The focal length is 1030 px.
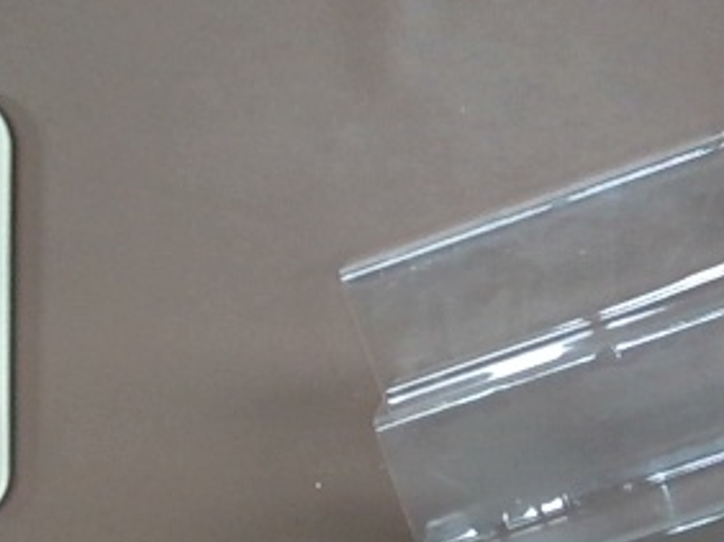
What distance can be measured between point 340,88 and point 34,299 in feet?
0.71

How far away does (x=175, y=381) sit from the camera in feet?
1.98

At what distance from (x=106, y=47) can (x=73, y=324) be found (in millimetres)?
158

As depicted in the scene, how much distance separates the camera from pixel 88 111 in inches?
23.57

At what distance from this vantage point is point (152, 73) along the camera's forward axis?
591 millimetres

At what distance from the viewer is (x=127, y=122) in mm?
596

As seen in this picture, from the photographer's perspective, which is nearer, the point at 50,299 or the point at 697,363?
the point at 697,363

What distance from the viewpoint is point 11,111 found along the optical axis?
60.6 centimetres

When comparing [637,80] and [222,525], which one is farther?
[222,525]

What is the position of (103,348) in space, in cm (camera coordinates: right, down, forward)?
(-14.9, 4.6, 60.8)

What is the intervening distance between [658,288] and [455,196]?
124 mm

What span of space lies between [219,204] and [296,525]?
0.19 metres

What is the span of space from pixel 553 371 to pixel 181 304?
0.22m

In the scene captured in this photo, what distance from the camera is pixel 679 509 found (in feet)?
1.75

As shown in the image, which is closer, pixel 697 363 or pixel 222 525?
pixel 697 363

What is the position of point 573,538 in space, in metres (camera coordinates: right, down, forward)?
(0.116, 0.147, 0.543)

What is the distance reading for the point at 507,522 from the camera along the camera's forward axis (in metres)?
0.57

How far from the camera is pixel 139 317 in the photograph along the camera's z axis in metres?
0.60

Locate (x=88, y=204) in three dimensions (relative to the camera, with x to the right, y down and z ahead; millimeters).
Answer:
(-155, -37, 603)

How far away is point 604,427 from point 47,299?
33.0 centimetres

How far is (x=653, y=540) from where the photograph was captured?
54.3cm
